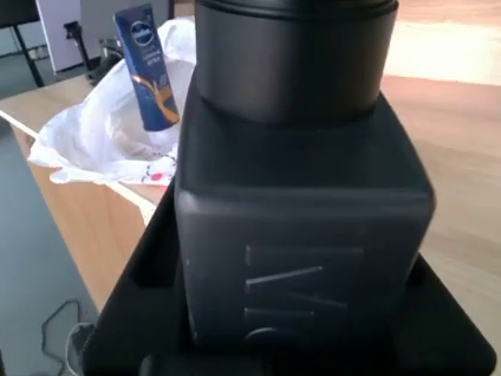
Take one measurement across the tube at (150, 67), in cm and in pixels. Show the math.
True span ≈ 5.0 cm
Edges: (130, 73), (165, 64)
Span in the image = √((165 - 130)² + (73 - 64)²) = 36 px
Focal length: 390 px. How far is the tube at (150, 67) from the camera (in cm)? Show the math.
Depth = focal length · true span / span in the image = 390 · 5.0 / 36 = 54.2 cm
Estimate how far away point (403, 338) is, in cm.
7.0
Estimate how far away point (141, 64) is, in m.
0.540
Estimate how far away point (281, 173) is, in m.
0.056
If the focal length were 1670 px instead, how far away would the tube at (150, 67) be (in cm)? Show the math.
Depth = focal length · true span / span in the image = 1670 · 5.0 / 36 = 231.9 cm
